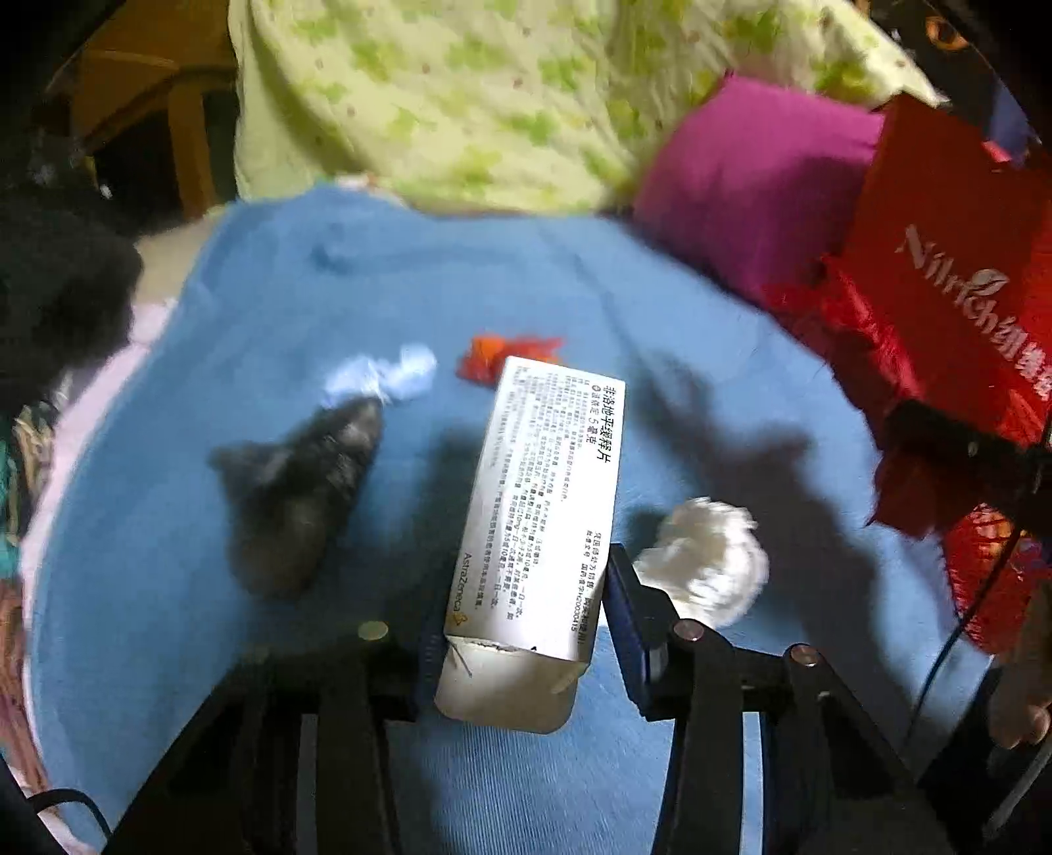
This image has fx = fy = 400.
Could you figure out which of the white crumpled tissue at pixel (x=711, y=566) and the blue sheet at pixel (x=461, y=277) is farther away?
the blue sheet

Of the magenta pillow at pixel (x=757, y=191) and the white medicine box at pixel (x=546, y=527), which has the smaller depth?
the white medicine box

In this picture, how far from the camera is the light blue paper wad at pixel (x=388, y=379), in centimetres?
25 cm

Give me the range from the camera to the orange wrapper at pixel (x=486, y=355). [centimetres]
26 cm

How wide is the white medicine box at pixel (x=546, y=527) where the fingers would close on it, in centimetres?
4 cm

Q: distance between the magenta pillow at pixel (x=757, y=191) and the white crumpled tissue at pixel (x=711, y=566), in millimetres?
431 mm

